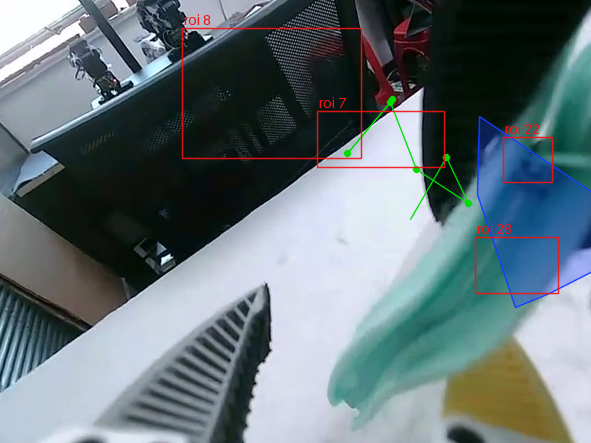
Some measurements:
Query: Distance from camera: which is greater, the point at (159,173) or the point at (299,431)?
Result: The point at (159,173)
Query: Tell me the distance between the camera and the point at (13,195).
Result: 44.5 in
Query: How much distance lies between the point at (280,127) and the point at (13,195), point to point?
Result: 34.6 in
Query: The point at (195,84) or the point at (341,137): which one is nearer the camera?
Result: The point at (195,84)
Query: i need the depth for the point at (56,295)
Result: 38.8 in
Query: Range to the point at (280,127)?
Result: 24.9 in
